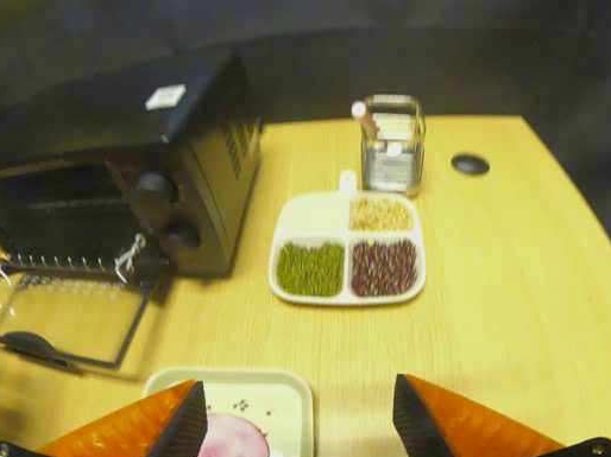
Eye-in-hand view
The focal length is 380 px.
* **width (the small tray at pixel (316, 214)) (metres):** 0.156
